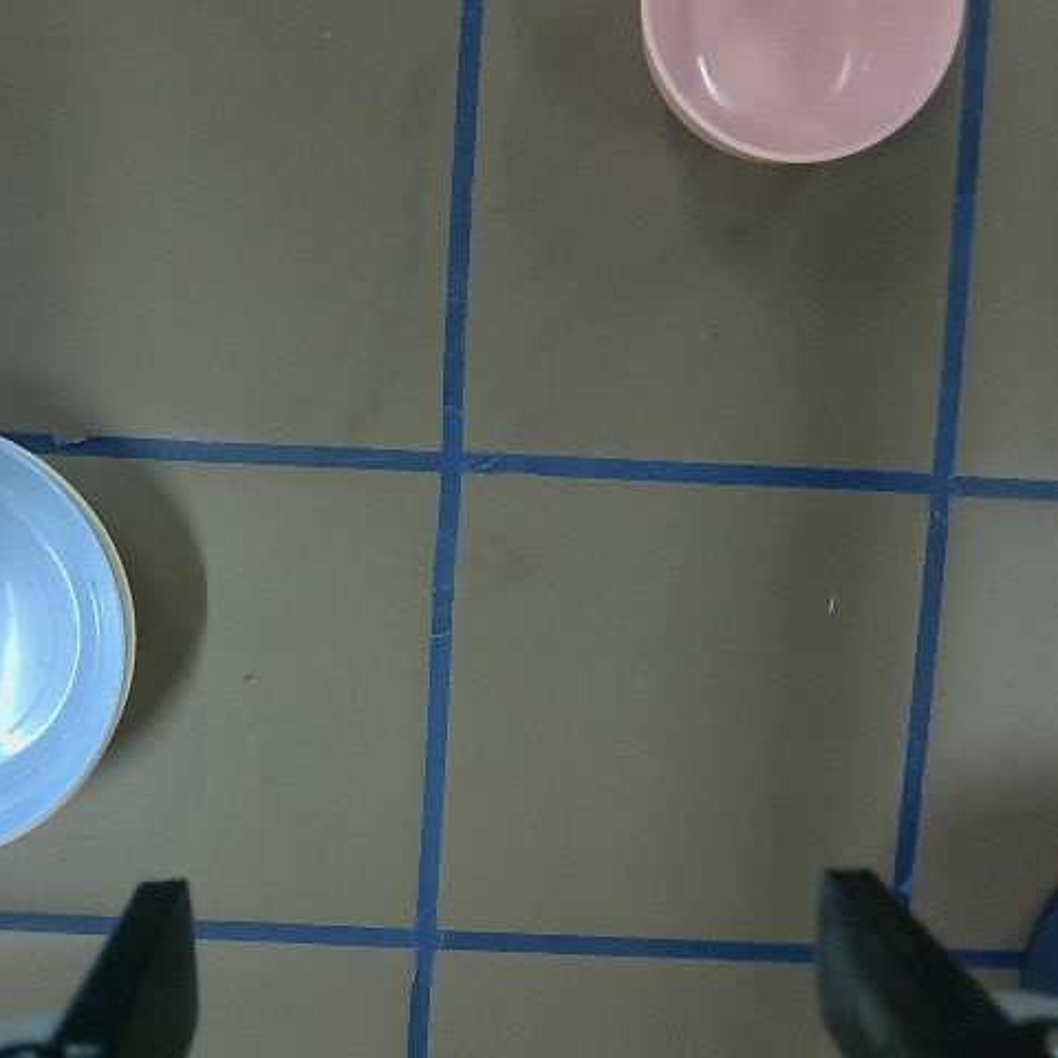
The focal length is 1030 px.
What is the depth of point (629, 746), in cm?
50.6
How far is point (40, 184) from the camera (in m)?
0.48
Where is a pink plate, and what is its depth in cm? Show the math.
Position in the image: (774, 78)
Opposite edges: (655, 81), (940, 81)
Apparent span = 940 - 655 = 285 px
Actual span ≈ 12.4 cm
Distance from the camera = focal length · actual span / apparent span = 1030 · 12.4 / 285 = 44.8 cm
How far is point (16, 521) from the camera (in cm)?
49.0
